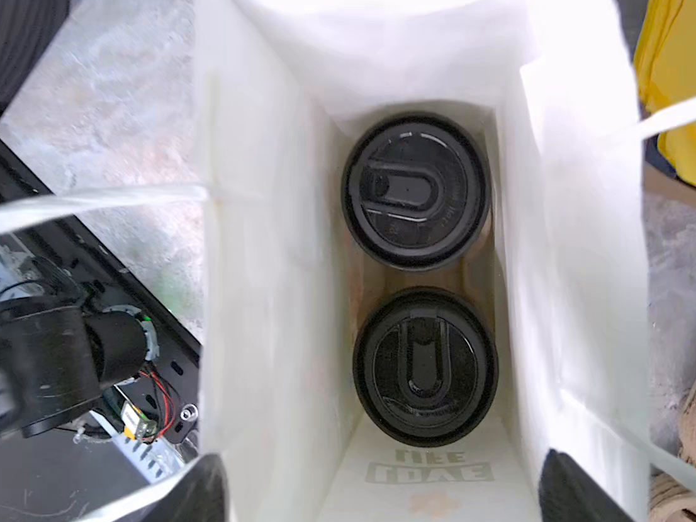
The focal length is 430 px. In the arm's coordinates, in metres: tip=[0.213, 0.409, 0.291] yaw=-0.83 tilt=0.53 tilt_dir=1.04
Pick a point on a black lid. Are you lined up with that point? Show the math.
Black lid: at (425, 366)
Spot straight below the gripper: (421, 340)
Gap right in the image ~ 0.002 m
Gap up in the image ~ -0.013 m
Image right, in the arm's axes = (cos(yaw), sin(yaw)) = (cos(-0.83), sin(-0.83)) = (0.675, -0.738)
Image up, in the arm's axes = (-sin(yaw), cos(yaw)) = (0.738, 0.675)
Move = gap right * image right + gap up * image up = 0.002 * (0.675, -0.738) + (-0.013) * (0.738, 0.675) = (-0.008, -0.010) m
Goal = tip + move = (0.213, 0.409) + (-0.008, -0.010) = (0.205, 0.399) m
Length of the move = sqrt((-0.008)**2 + (-0.010)**2) = 0.013 m
Lined up (within 0.02 m)? 0.013 < 0.02, so yes
